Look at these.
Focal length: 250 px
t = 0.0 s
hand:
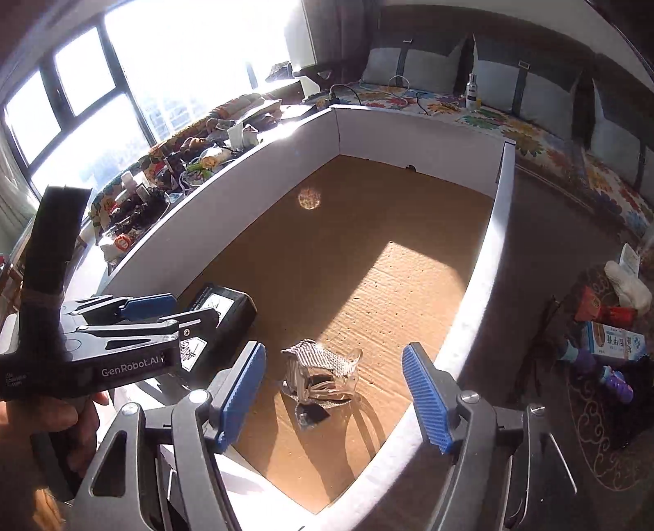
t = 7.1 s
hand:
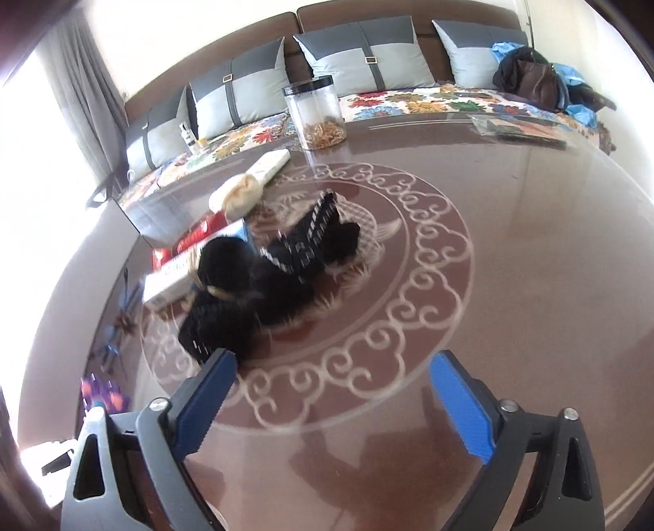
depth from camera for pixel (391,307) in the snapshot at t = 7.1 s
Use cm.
17.0
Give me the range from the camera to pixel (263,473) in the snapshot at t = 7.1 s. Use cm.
11.2
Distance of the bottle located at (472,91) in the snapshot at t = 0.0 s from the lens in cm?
70.3
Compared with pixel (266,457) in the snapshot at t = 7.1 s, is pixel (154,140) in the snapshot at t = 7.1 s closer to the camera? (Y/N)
N.
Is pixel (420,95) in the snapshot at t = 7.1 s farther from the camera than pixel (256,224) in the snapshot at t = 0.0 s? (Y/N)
Y.
